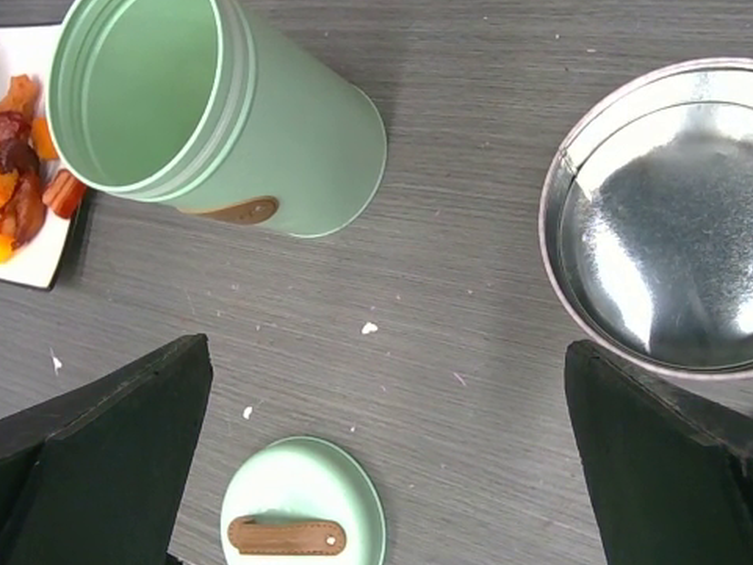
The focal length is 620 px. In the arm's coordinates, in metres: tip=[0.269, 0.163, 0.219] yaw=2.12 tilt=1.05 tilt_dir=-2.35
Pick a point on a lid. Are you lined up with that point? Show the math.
Lid: pixel (299, 481)
Spot straight below the gripper: (541, 353)
Error right in the image ≈ -0.142 m
Error up in the image ≈ -0.075 m
Image right, in the arm's axes = (cos(yaw), sin(yaw)) = (cos(2.12), sin(2.12)) = (-0.522, 0.853)
Image up, in the arm's axes = (-sin(yaw), cos(yaw)) = (-0.853, -0.522)
Move = error right * image right + error up * image up = -0.142 * (-0.522, 0.853) + (-0.075) * (-0.853, -0.522) = (0.138, -0.082) m
Goal = tip + move = (0.269, 0.163) + (0.138, -0.082) = (0.407, 0.081) m
Distance to move = sqrt(0.138^2 + (-0.082)^2) = 0.161 m
Lined up (within 0.02 m)? 0.161 >= 0.02, so no
